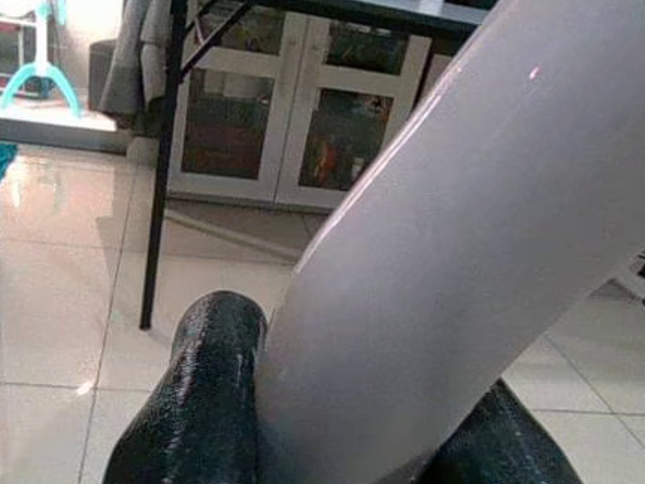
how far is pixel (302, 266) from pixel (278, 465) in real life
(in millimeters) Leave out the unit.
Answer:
21
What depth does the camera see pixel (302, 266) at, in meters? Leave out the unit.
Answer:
0.061
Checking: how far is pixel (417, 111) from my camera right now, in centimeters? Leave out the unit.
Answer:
6.4
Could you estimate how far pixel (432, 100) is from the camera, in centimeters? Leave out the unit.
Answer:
6.4
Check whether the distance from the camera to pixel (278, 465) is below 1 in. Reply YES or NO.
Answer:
NO.
